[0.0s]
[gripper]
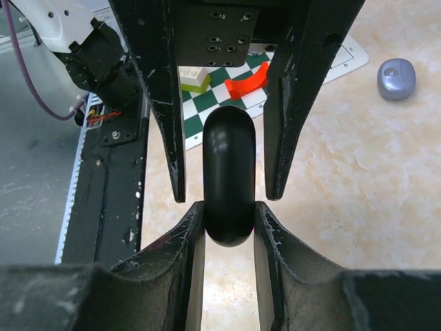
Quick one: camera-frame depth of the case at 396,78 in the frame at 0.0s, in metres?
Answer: Approx. 0.386 meters.
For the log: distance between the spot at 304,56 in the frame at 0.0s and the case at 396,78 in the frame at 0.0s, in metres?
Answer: Approx. 0.349 meters.
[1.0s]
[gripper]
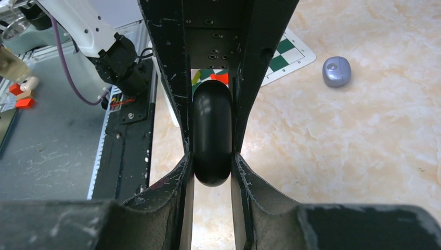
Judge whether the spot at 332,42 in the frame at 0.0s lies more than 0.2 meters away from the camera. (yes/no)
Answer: No.
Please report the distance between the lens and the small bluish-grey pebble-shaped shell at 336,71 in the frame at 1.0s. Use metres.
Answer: Approx. 0.409 meters.
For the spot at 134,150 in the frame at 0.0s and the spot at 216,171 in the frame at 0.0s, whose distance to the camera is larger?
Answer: The spot at 134,150 in the frame at 0.0s.
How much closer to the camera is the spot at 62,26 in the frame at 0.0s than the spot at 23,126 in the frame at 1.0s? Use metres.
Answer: 0.217 meters.
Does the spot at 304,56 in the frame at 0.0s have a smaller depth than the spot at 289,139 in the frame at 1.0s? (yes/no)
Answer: Yes.
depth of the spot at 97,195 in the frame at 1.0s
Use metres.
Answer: Approx. 0.437 meters.
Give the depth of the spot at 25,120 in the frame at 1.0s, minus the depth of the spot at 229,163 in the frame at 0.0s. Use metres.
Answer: 0.492 meters.
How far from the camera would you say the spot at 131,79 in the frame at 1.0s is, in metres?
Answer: Approx. 0.510 meters.
